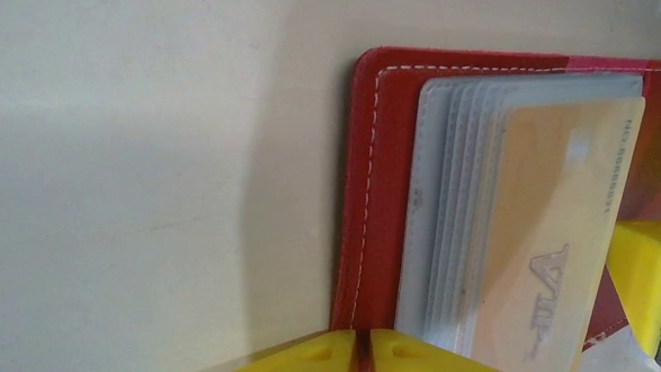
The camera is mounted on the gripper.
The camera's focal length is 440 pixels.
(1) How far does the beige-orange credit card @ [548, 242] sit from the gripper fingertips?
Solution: about 51 millimeters
